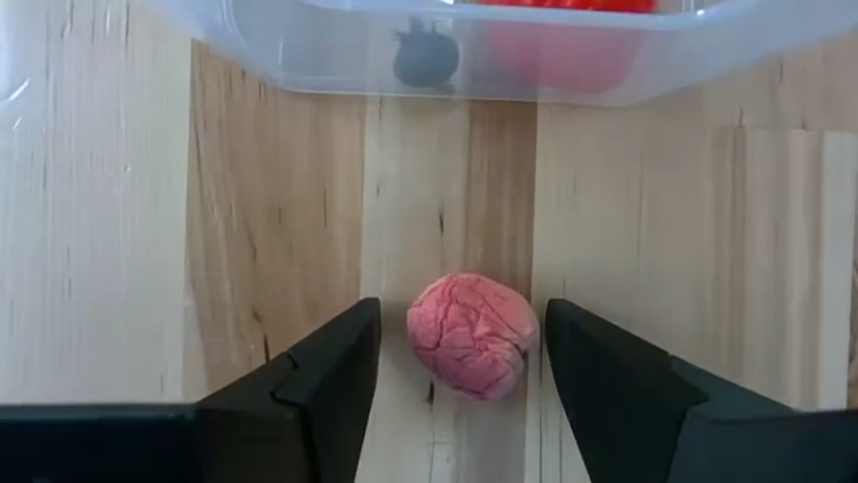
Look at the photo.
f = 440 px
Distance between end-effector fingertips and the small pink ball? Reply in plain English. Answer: From the fingertips, the distance to the small pink ball comes to 0.7 inches.
